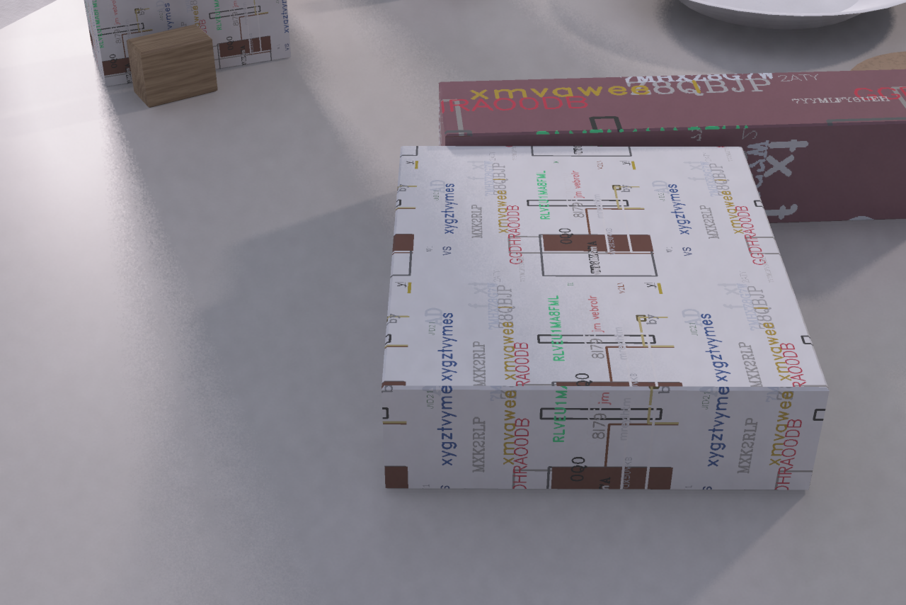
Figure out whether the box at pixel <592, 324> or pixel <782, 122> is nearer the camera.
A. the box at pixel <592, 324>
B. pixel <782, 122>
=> A. the box at pixel <592, 324>
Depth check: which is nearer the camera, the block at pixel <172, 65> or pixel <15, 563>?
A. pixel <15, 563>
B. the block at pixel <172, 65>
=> A. pixel <15, 563>
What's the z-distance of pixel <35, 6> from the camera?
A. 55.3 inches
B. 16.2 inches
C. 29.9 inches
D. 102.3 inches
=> D. 102.3 inches
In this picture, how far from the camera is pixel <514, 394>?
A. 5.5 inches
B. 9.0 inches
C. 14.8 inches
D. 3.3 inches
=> C. 14.8 inches
